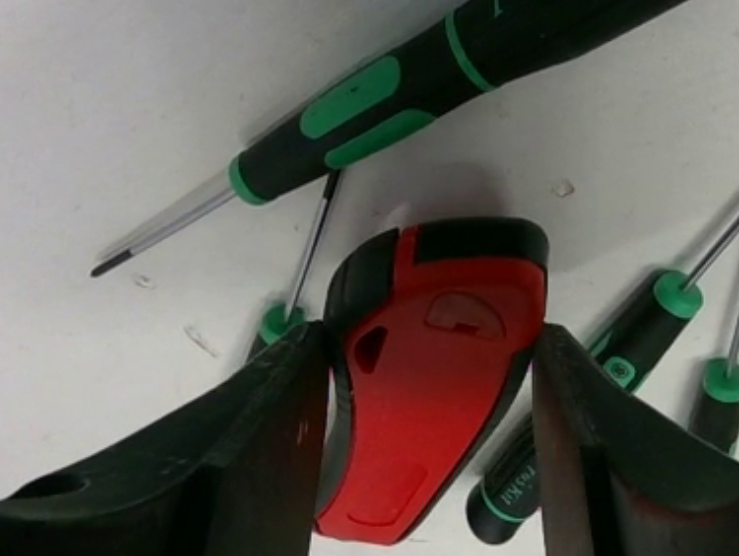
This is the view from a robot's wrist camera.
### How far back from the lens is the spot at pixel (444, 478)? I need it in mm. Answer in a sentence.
Relative to the camera, the spot at pixel (444, 478) sits at a depth of 176 mm.

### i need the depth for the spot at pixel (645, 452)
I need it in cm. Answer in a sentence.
The z-distance from the camera to the spot at pixel (645, 452) is 8.1 cm.

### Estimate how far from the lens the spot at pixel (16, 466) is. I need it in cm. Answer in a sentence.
Along the camera's viewing axis, the spot at pixel (16, 466) is 24.3 cm out.

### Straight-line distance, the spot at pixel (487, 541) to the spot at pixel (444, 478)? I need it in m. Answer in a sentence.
In the real scene, the spot at pixel (487, 541) and the spot at pixel (444, 478) are separated by 0.044 m, point to point.

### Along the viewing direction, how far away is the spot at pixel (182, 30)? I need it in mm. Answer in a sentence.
The range from the camera to the spot at pixel (182, 30) is 126 mm.

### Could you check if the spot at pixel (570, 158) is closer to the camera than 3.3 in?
No

